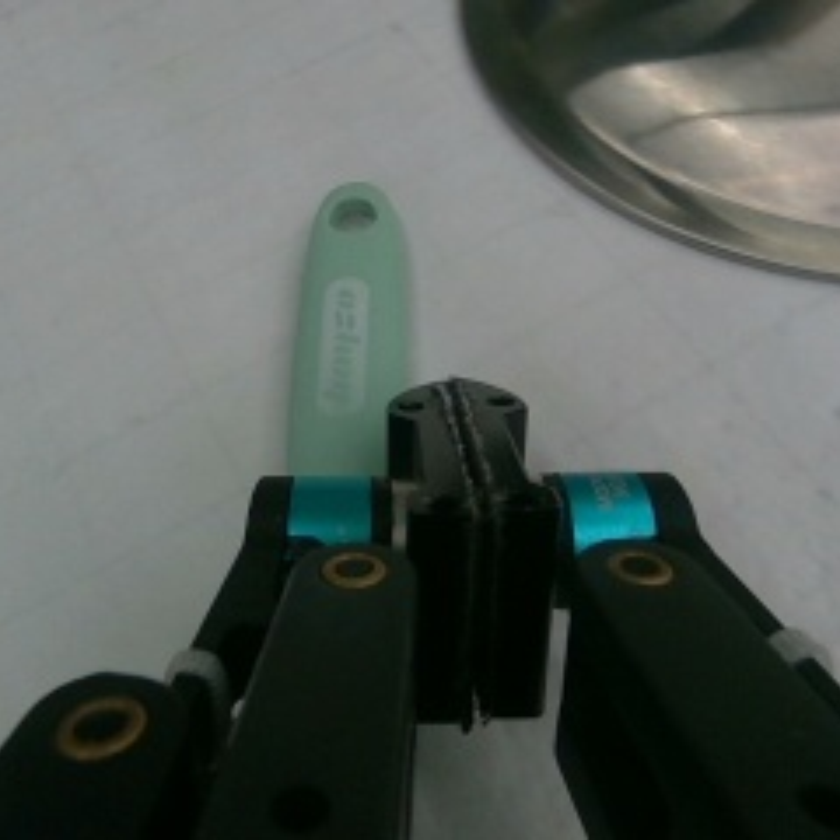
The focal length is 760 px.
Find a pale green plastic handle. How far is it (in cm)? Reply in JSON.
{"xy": [348, 330], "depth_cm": 12.3}
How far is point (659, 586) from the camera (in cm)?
6.3
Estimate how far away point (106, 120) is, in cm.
15.6
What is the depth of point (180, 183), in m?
0.15
